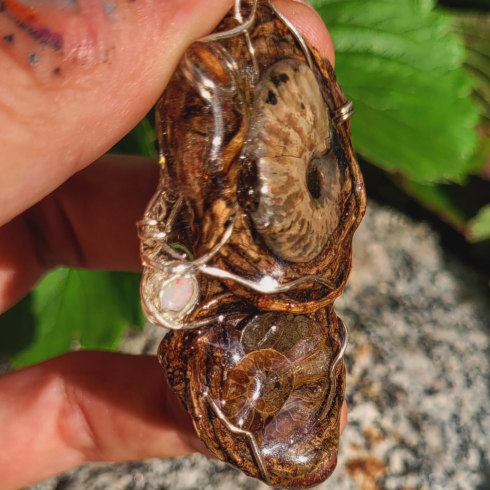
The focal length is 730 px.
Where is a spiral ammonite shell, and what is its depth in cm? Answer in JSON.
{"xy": [293, 163], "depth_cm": 11.2}
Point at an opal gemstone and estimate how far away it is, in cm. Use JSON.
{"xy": [178, 294], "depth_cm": 11.2}
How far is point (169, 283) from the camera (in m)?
0.112
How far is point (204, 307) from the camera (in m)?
0.114
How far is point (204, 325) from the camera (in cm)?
11.5
